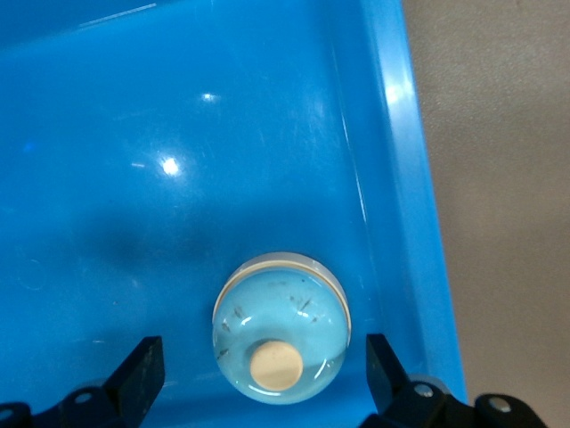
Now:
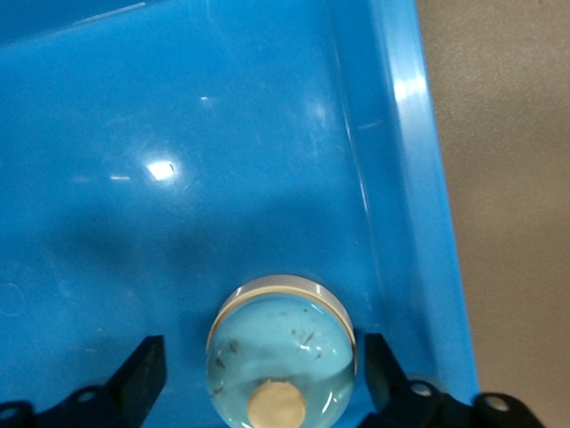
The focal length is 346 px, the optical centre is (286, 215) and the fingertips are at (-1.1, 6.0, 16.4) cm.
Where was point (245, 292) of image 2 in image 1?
[248, 266]
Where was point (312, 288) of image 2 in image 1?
[309, 263]
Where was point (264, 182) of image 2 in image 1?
[267, 169]
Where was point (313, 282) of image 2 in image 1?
[311, 258]
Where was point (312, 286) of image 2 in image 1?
[309, 262]
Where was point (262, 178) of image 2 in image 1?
[265, 166]
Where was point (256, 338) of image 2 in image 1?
[258, 304]
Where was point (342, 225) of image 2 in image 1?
[339, 209]
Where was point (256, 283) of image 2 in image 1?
[258, 259]
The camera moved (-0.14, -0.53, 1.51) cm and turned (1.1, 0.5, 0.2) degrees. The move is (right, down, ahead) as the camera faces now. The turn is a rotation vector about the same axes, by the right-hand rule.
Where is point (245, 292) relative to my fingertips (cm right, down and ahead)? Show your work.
Same point in image 1: (248, 266)
Lens distortion: small
Corrected for the turn = (248, 266) rotated by (-1.1, -0.5, -0.2) degrees = (245, 273)
Shift in y = 273 - 292 = -19 px
Pixels from centre = 273 - 215 = 58 px
Depth = (focal length × move down - pixels from centre × move ahead) / shift = (346 × (-0.53) - 58 × 1.51) / (-19) = (-183.38 - 87.58) / (-19) = -270.96 / (-19) = 14.3 cm
Right of the camera = (x - centre x) × depth / focal length = (245 - 286) × 14.3 / 346 = -1.7 cm
Down from the camera = (y - centre y) × depth / focal length = (292 - 215) × 14.3 / 346 = 3.2 cm
Offset = (right, down, depth) - fingertips = (-1.7, 3.2, 14.3) - (-1.1, 6.0, 16.4) = (-0.6, -2.8, -2.1) cm
Between the fingers? no
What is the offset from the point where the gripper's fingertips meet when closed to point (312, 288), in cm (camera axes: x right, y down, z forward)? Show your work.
Same point in image 1: (309, 263)
Lens distortion: small
Corrected for the turn = (309, 263) rotated by (-1.1, -0.5, -0.2) degrees = (306, 270)
Shift in y = 270 - 288 = -18 px
Pixels from centre = 270 - 215 = 55 px
Depth = (focal length × move down - pixels from centre × move ahead) / shift = (346 × (-0.53) - 55 × 1.51) / (-18) = (-183.38 - 83.05) / (-18) = -266.43 / (-18) = 14.8 cm
Right of the camera = (x - centre x) × depth / focal length = (312 - 286) × 14.8 / 346 = 1.1 cm
Down from the camera = (y - centre y) × depth / focal length = (288 - 215) × 14.8 / 346 = 3.1 cm
Offset = (right, down, depth) - fingertips = (1.1, 3.1, 14.8) - (-1.1, 6.0, 16.4) = (2.2, -2.9, -1.6) cm
Between the fingers? no
